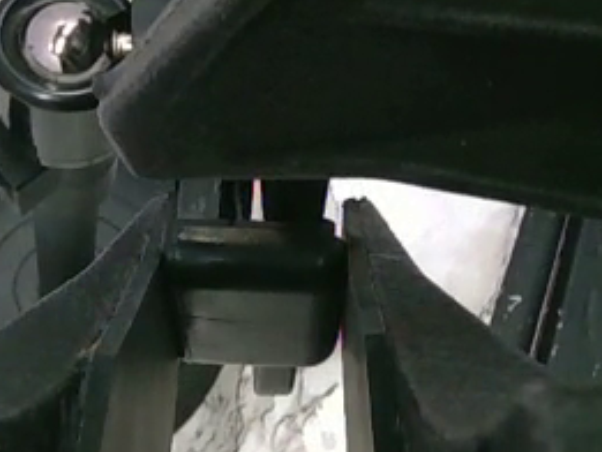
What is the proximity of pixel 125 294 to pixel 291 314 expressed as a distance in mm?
31

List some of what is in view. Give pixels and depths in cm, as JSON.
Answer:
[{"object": "ball joint", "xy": [56, 38], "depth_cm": 15.1}]

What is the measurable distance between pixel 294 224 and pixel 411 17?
56 millimetres

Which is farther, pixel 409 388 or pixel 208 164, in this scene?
pixel 208 164

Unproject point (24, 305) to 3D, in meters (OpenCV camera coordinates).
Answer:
(-0.092, 0.026, 0.305)

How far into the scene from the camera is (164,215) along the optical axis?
0.135 m

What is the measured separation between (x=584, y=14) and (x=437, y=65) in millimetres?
16

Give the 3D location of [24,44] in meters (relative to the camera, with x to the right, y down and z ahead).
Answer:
(-0.047, -0.031, 0.151)

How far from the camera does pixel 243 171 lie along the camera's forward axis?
9.7cm

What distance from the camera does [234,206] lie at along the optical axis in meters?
0.129

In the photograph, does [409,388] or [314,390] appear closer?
[409,388]

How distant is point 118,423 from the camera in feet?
0.288

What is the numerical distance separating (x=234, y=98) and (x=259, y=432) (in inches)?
9.87

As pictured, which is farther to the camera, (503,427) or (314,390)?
(314,390)

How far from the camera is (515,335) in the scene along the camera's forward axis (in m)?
0.358

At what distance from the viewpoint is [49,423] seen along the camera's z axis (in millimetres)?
67

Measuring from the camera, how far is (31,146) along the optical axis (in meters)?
0.169

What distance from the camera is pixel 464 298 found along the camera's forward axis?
0.356m
